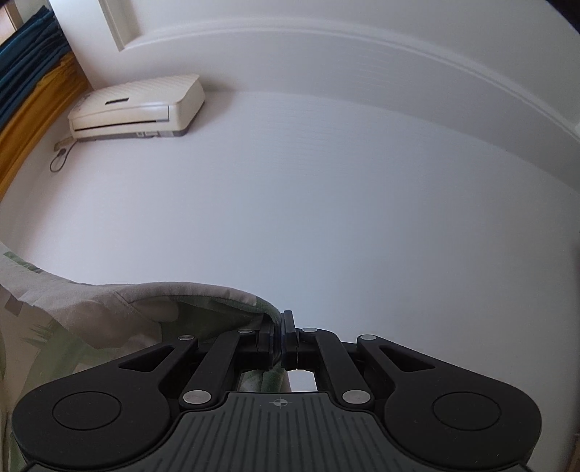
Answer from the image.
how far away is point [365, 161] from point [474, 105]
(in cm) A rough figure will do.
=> 70 cm
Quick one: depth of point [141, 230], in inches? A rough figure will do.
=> 37 in
